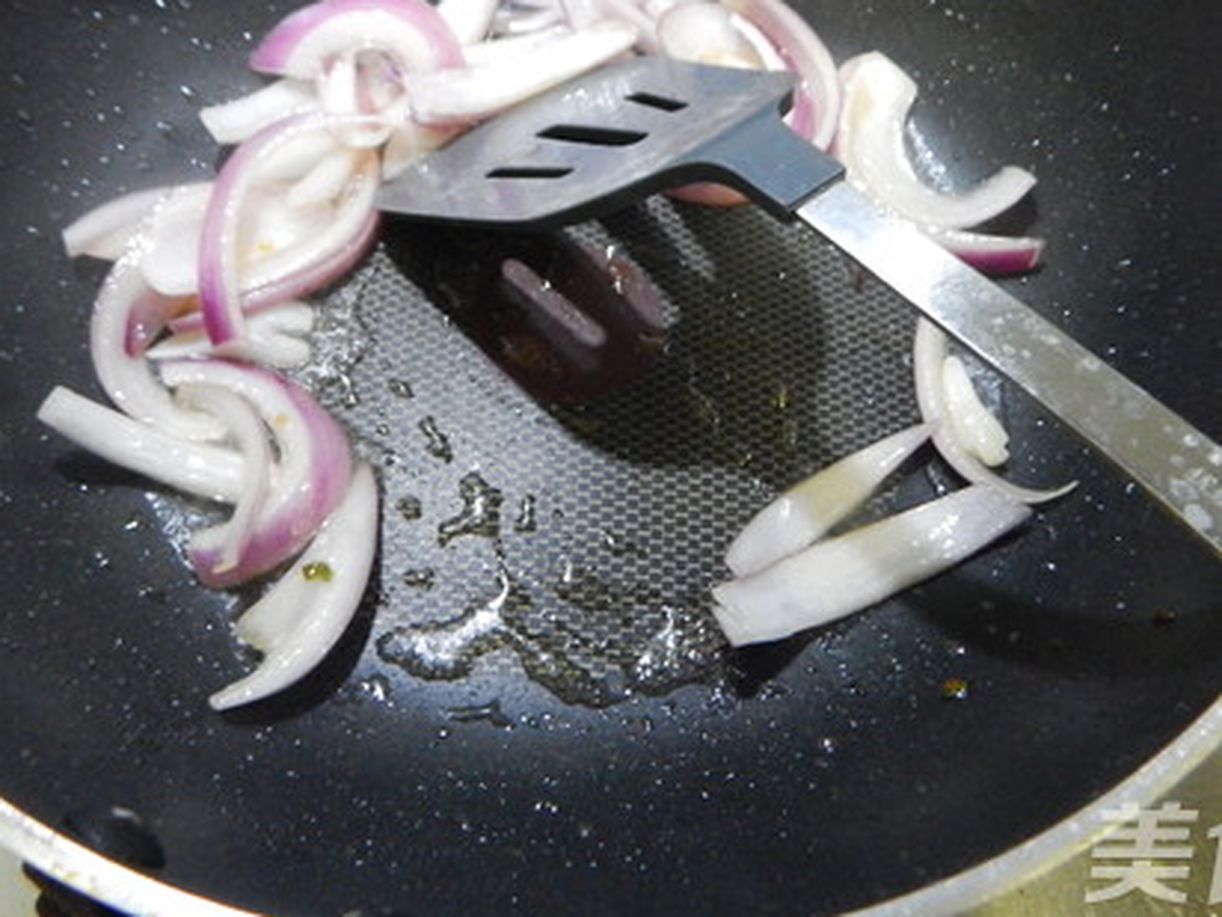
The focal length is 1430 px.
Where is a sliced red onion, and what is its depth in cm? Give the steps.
Position in the image: (864, 565)
Edge pixels: (719, 624), (1021, 503)
Size in the image = √((1021 - 719)² + (624 - 503)²) = 325 px
Physical size ≈ 6.0 cm
Distance from the camera = focal length × physical size / size in the image = 1430 × 6.0 / 325 = 26.4 cm
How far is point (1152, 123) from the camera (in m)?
0.291
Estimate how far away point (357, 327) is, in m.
0.301
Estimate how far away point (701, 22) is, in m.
0.324
